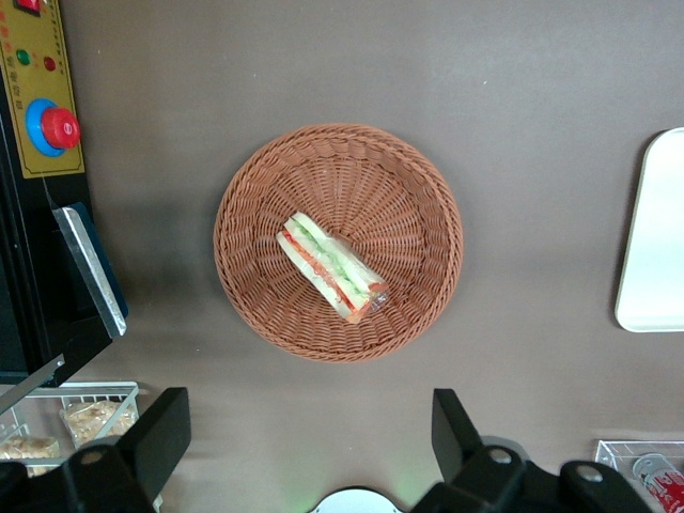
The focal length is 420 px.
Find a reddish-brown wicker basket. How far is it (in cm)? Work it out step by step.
Pixel: (422, 192)
Edge pixels: (214, 243), (463, 243)
Size in the image = 463 - 214 = 249 px
Real size ≈ 29.1 cm
Distance from the camera = focal length × real size / size in the image = 420 × 29.1 / 249 = 49.1 cm
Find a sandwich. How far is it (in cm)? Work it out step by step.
Pixel: (331, 267)
Edge pixels: (314, 284), (348, 247)
Size in the image = √((348 - 314)² + (284 - 247)²) = 50 px
Real size ≈ 5.7 cm
Distance from the camera = focal length × real size / size in the image = 420 × 5.7 / 50 = 47.9 cm
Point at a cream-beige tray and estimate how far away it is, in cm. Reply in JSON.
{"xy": [654, 246], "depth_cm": 52.8}
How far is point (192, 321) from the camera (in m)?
0.58
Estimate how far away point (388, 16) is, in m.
0.46
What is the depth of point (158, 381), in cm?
61.4
